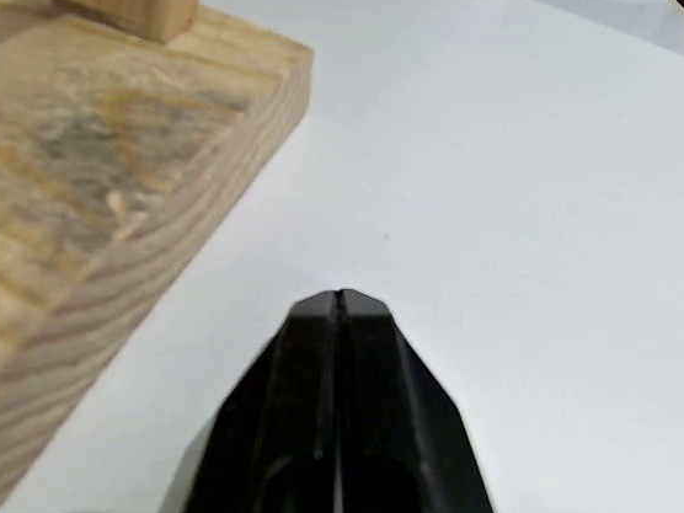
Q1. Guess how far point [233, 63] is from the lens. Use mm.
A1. Roughly 112 millimeters from the viewpoint.

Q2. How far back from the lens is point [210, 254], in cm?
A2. The depth is 9.7 centimeters.

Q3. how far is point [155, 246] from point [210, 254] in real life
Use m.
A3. Roughly 0.020 meters.

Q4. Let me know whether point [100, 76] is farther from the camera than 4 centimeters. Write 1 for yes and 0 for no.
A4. 1

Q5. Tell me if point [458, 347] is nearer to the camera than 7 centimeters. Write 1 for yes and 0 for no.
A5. 0

